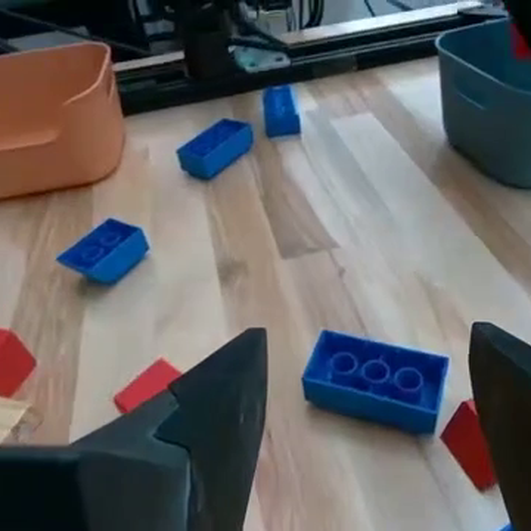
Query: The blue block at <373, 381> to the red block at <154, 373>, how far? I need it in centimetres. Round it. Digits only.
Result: 10
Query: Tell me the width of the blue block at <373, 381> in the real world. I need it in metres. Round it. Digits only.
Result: 0.04
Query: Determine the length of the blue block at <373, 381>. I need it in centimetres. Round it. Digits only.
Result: 6
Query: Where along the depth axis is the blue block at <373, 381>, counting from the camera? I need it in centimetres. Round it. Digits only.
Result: 23
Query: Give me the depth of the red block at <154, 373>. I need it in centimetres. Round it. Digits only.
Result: 23
